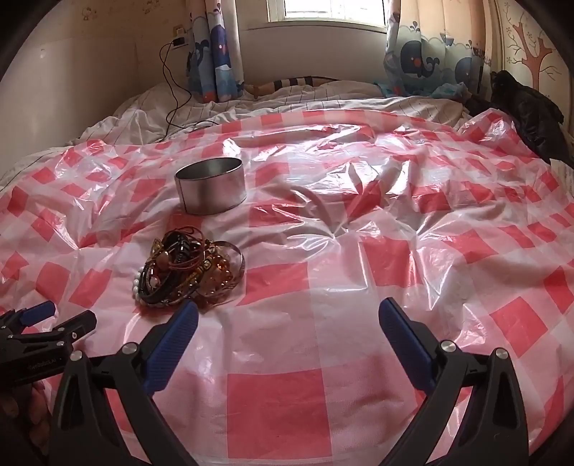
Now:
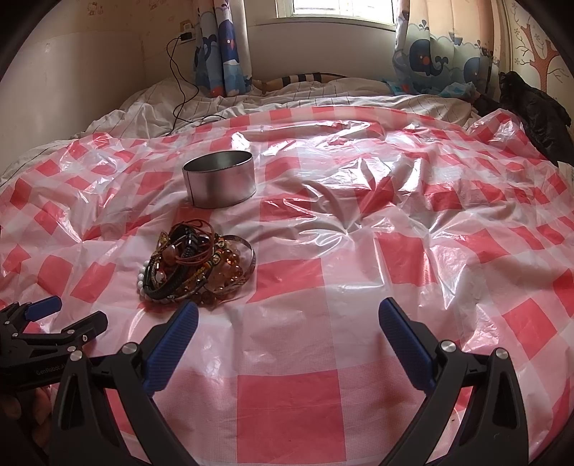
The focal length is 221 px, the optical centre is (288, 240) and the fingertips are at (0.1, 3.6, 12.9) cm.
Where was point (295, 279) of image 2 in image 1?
[282, 282]
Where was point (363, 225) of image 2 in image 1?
[349, 229]
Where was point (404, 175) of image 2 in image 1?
[392, 178]
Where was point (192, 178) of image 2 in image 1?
[184, 186]
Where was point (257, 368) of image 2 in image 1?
[246, 367]
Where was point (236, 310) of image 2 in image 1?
[227, 313]
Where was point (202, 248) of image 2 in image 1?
[194, 253]
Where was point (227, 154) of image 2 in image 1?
[218, 161]
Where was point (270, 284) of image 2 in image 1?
[259, 288]
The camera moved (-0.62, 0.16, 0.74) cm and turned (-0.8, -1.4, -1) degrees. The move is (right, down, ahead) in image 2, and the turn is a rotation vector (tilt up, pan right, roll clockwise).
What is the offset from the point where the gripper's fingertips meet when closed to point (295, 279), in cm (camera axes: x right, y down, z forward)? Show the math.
Match in image 1: (282, 282)
Lens distortion: small
Corrected for the turn = (282, 282) rotated by (0.8, 1.4, 1) degrees = (287, 279)
Disparity in x = 287 − 295 = -8 px, too small to triangulate
Estimated depth ≈ 16.7 cm
Right of the camera = (x − centre x) × depth / focal length = (295 − 288) × 16.7 / 221 = 0.5 cm
Down from the camera = (y − centre y) × depth / focal length = (279 − 240) × 16.7 / 221 = 2.9 cm
Offset = (right, down, depth) − fingertips = (0.5, 2.9, 16.7) − (0.1, 3.6, 12.9) = (0.4, -0.7, 3.8) cm
Between the fingers? no
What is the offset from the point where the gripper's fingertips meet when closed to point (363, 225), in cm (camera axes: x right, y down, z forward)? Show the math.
Match in image 1: (349, 229)
Lens distortion: small
Corrected for the turn = (349, 229) rotated by (0.8, 1.4, 1) degrees = (355, 227)
Disparity in x = 355 − 363 = -8 px, too small to triangulate
Estimated depth ≈ 21.6 cm
Right of the camera ≈ 7.7 cm
Down from the camera ≈ -1.5 cm
Offset = (right, down, depth) − fingertips = (7.7, -1.5, 21.6) − (0.1, 3.6, 12.9) = (7.6, -5.1, 8.7) cm
Between the fingers? no
